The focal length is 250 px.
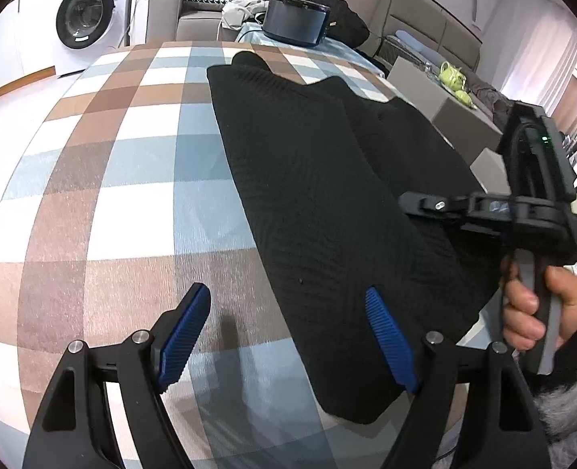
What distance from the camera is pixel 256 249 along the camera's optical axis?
19.3 cm

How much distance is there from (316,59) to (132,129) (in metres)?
0.538

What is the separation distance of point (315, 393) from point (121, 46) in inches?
89.57

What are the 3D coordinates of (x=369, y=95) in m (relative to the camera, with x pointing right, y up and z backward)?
(0.186, 0.313, -0.479)

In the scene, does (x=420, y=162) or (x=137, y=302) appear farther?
(x=420, y=162)

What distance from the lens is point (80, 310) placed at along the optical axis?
12.3 cm

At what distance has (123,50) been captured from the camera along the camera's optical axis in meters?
0.360

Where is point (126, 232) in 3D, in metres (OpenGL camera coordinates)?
(-0.128, 0.000, -0.167)

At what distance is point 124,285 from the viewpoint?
14.6 centimetres

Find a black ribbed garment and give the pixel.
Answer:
(327, 194)

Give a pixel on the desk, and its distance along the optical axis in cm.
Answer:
[106,178], 18.6 cm

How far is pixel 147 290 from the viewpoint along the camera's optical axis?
150 millimetres

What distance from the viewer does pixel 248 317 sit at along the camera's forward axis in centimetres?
16.3

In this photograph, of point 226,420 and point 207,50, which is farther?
point 207,50

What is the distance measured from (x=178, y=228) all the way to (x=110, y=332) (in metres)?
0.097

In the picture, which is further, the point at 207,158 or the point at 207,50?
the point at 207,50

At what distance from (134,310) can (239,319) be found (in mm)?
74

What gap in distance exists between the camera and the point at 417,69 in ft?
2.504

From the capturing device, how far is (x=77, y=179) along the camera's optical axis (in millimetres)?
175
